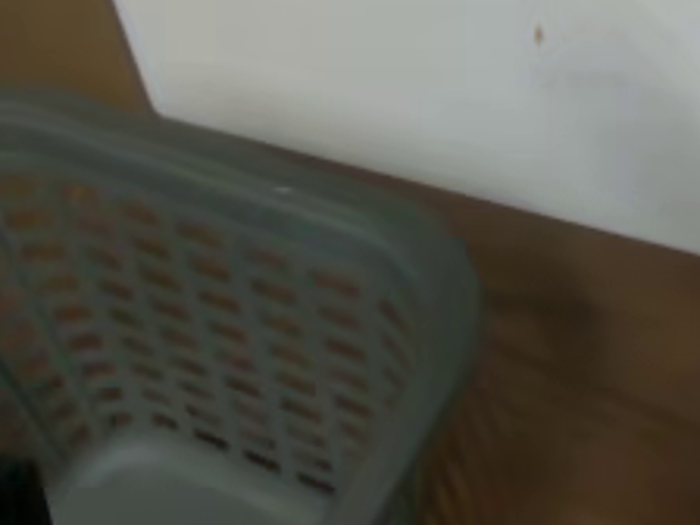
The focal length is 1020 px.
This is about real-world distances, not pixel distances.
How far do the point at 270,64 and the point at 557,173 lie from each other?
23.5 centimetres

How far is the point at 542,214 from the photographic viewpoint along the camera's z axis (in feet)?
2.522

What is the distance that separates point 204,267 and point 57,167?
0.082m

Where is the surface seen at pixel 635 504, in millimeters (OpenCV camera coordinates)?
(173, 146, 611)

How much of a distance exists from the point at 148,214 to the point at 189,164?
0.204 feet

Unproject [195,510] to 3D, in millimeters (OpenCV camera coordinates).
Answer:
(-87, 144, 638)

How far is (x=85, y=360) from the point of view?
0.608 m

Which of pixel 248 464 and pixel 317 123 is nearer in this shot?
pixel 248 464

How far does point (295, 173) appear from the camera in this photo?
1.444 feet

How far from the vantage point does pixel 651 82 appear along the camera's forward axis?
622mm

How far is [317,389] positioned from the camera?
51.4cm

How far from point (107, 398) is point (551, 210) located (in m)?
0.338

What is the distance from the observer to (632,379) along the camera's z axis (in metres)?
0.664

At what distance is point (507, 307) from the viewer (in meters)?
0.718

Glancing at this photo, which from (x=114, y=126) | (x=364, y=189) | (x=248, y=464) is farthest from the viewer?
(x=248, y=464)

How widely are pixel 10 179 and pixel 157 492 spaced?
226mm

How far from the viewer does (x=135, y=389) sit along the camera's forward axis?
0.627 metres

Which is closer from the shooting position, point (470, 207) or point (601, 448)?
point (601, 448)

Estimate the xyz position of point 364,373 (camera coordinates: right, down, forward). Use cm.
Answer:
(0.8, 5.0, 47.5)

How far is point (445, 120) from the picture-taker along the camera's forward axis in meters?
0.740

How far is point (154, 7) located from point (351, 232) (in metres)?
0.444

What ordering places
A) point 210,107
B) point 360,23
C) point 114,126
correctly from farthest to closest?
point 210,107 → point 360,23 → point 114,126

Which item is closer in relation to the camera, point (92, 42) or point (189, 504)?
point (189, 504)
